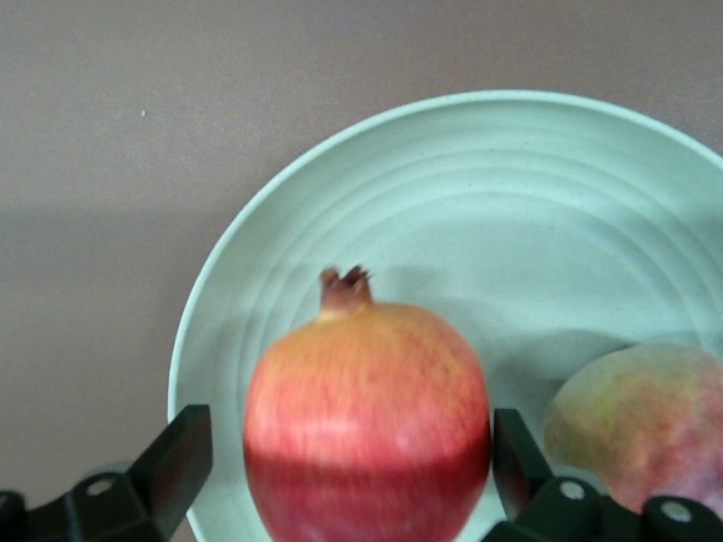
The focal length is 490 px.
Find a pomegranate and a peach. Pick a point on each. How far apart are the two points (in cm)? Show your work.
Pomegranate: pixel (366, 423), depth ≈ 11.6 cm
Peach: pixel (667, 423), depth ≈ 12.3 cm
Gap in the image plane ≈ 7.7 cm
Depth gap = 12.3 - 11.6 = 0.7 cm
Straight-line distance = √(gap in the image plane² + depth gap²) = √(7.7² + 0.7²) = 7.7 cm
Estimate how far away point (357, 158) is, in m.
0.16
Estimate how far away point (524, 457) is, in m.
0.12
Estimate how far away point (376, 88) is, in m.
0.18
